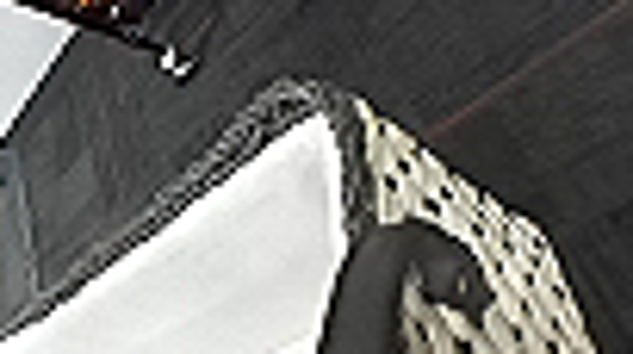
What distance is the point at x=300, y=15 from the camera at?
A. 119 cm
B. 39 cm
C. 56 cm
D. 82 cm
A

Does the point at x=344, y=52 or the point at x=511, y=27 sit farther from the camera?
A. the point at x=344, y=52
B. the point at x=511, y=27
A

depth from camera for the point at x=543, y=152
A. 41 cm
B. 85 cm
C. 59 cm
B

